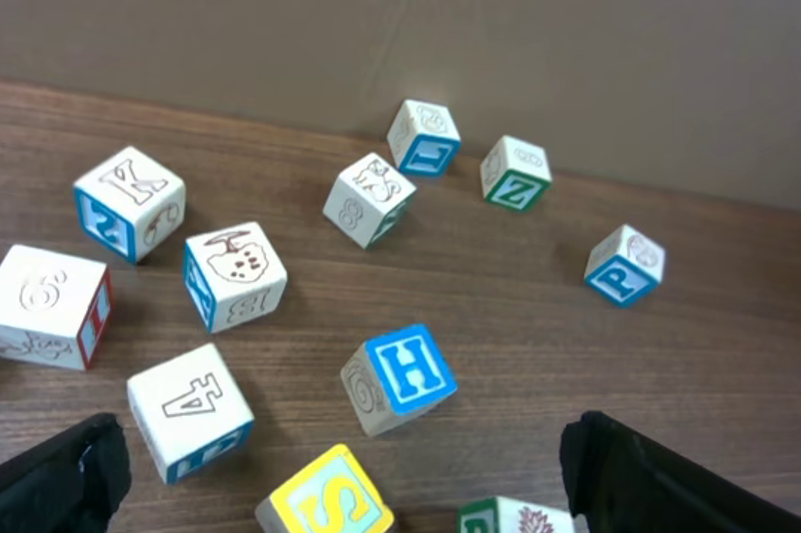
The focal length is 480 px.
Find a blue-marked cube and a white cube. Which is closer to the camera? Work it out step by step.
Blue-marked cube: pixel (627, 257), depth ≈ 26.8 cm
White cube: pixel (192, 413), depth ≈ 14.9 cm
Depths: 14.9 < 26.8
Closer: white cube
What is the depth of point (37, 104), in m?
0.23
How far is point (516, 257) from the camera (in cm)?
28.3
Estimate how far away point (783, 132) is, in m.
0.36
